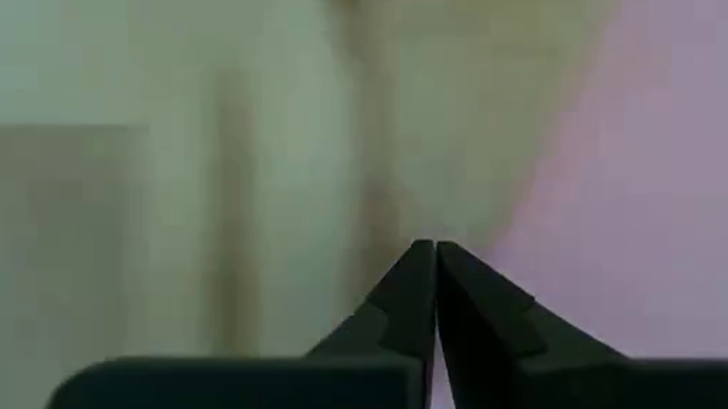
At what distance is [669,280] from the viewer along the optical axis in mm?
113

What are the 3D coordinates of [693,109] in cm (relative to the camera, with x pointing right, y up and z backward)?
(8.9, 2.6, -11.5)

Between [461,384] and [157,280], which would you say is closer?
[461,384]

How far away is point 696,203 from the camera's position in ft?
0.38

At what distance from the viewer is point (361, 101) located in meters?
0.11

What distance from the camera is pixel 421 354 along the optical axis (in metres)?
0.06

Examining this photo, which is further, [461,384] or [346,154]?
[346,154]

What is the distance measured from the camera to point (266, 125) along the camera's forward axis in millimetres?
113

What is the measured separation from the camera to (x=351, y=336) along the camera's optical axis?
63mm

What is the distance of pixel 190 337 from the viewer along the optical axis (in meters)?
0.11

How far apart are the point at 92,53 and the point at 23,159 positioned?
2.9cm

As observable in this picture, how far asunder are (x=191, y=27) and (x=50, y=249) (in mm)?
62

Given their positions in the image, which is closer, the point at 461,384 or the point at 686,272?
the point at 461,384

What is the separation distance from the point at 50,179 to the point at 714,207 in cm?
16.6

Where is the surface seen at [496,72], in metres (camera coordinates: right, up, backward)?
(0.034, 0.034, -0.115)

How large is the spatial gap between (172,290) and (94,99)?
49 mm

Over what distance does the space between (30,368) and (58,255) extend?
2.6 centimetres

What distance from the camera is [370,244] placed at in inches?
4.43

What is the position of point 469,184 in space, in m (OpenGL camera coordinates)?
(0.027, 0.005, -0.114)

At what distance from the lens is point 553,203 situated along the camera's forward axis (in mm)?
114

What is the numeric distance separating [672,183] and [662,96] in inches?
0.92
